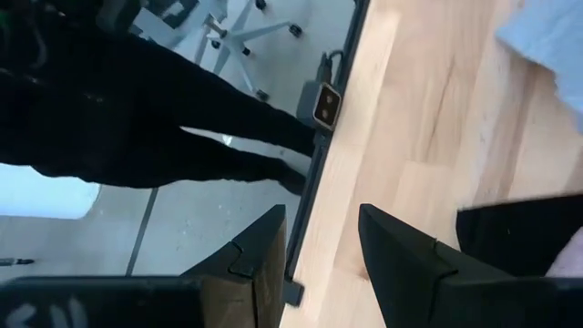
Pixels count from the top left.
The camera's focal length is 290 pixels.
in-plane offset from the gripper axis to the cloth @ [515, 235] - right by 0.165 meters, then down by 0.077 meters
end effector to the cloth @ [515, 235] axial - 0.101 meters
